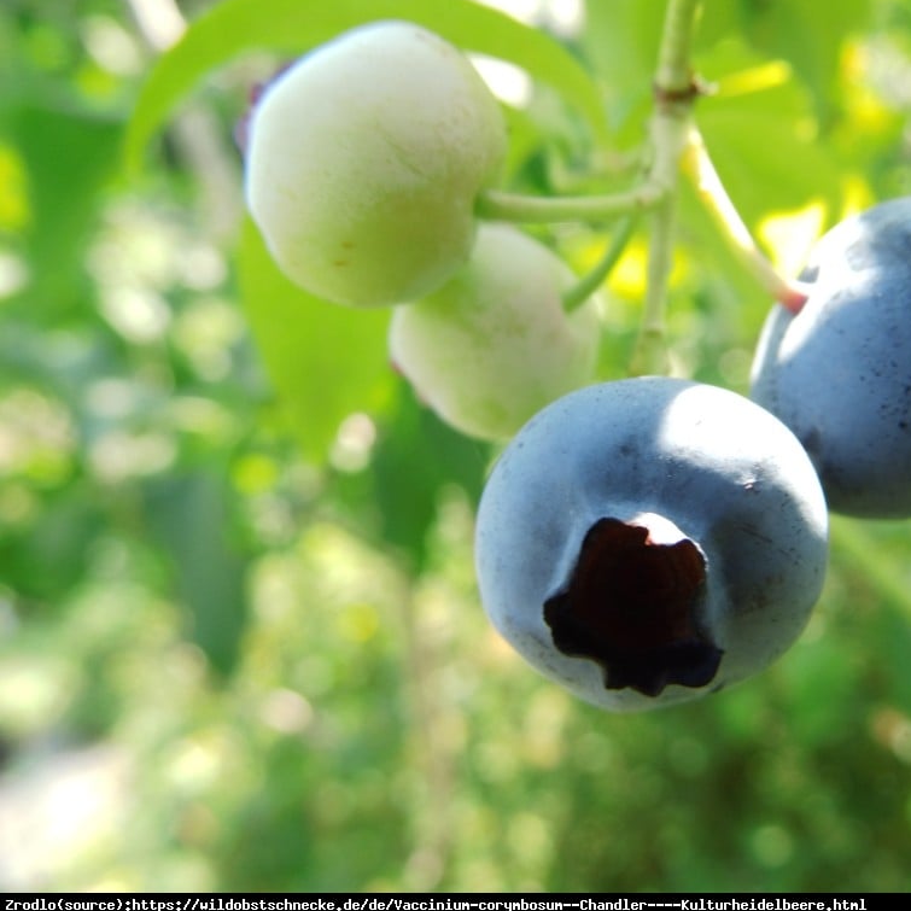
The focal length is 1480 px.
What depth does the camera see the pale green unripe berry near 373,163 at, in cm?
The pale green unripe berry near 373,163 sits about 8.0 centimeters away.

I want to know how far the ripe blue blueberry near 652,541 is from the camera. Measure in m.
I'd say 0.067 meters.

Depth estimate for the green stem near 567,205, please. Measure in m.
The depth is 0.084 meters.

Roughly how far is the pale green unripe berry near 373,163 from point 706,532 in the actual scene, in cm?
Around 2.8 centimeters.

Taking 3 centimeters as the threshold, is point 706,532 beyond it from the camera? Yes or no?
yes

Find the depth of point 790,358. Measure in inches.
It's 3.3 inches away.

